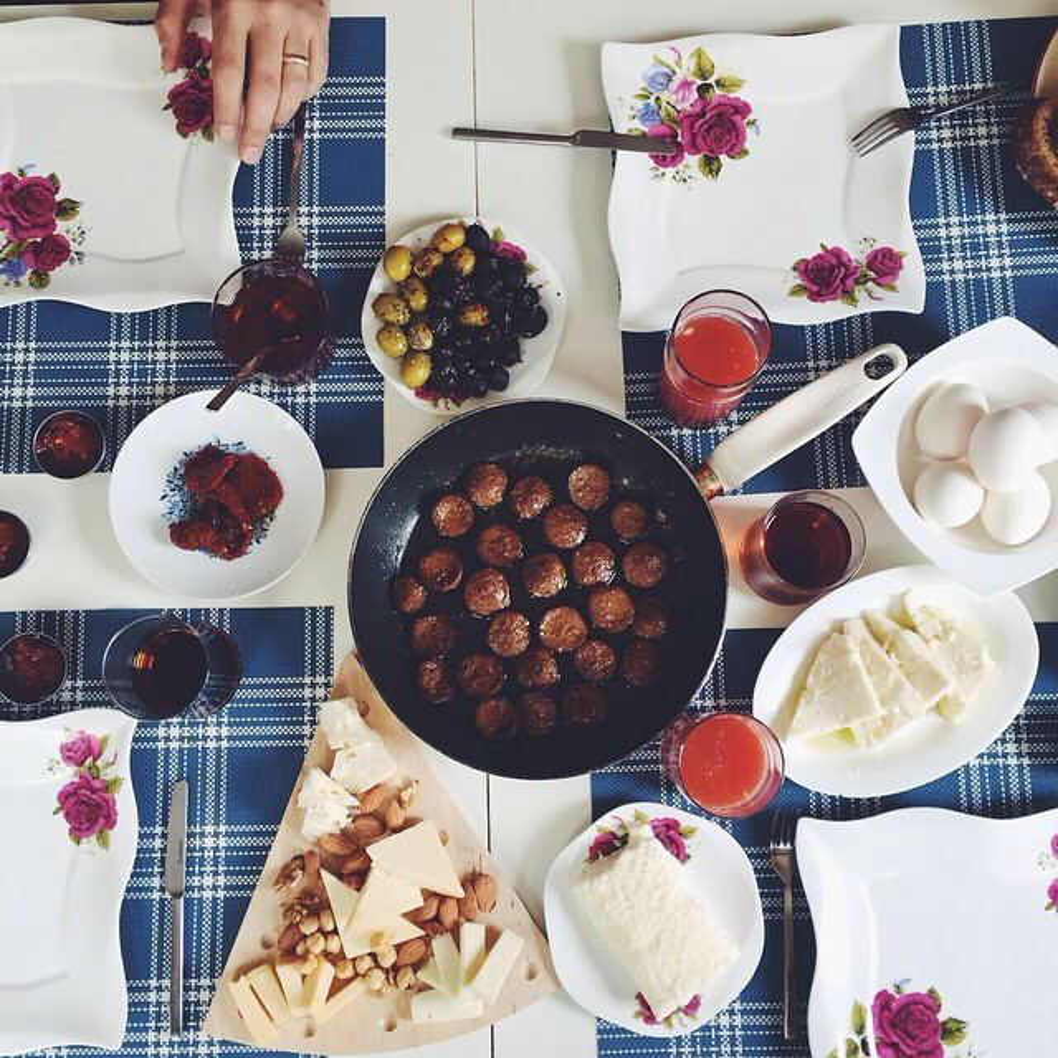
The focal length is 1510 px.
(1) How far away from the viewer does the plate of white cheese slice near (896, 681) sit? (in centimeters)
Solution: Roughly 114 cm.
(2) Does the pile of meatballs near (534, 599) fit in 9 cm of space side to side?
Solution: No.
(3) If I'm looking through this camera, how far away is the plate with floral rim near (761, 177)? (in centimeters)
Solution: Roughly 121 cm.
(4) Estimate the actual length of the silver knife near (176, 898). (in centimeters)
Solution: Roughly 20 cm.
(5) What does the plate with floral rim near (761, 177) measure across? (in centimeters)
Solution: Roughly 26 cm.
